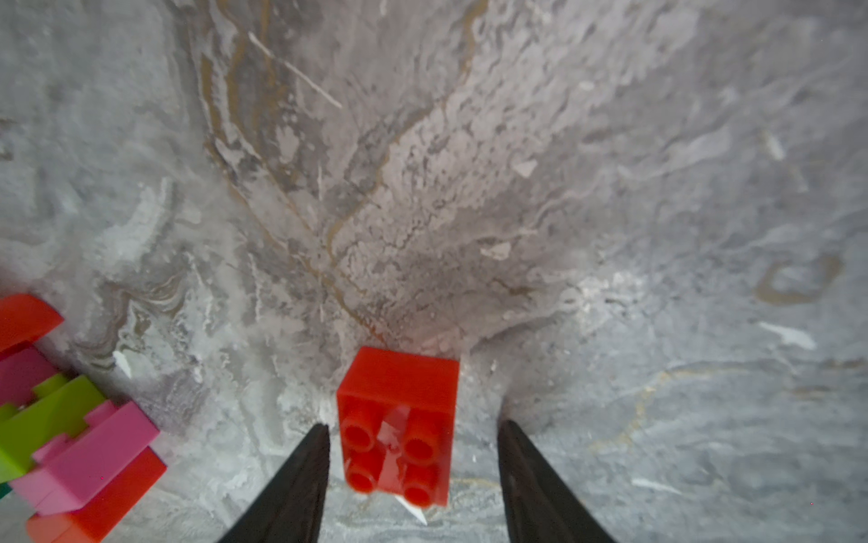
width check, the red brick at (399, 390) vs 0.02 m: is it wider yes
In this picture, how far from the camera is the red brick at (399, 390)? approx. 8.3 cm
